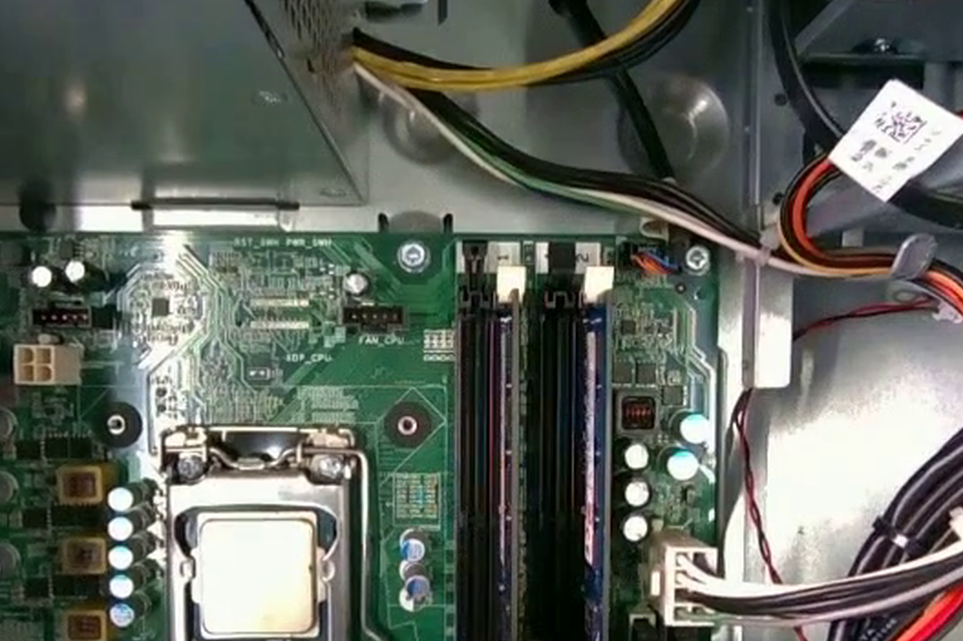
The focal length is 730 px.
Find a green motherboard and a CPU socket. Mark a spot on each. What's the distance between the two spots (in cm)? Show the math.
Green motherboard: pixel (92, 389), depth ≈ 18.7 cm
CPU socket: pixel (262, 530), depth ≈ 18.3 cm
Gap in the image plane ≈ 5.8 cm
Depth gap = 18.7 - 18.3 = 0.4 cm
Distance = √(gap in the image plane² + depth gap²) = √(5.8² + 0.4²) = 5.8 cm
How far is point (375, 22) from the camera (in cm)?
19.4
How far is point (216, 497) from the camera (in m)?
0.183
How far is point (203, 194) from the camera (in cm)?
18.5
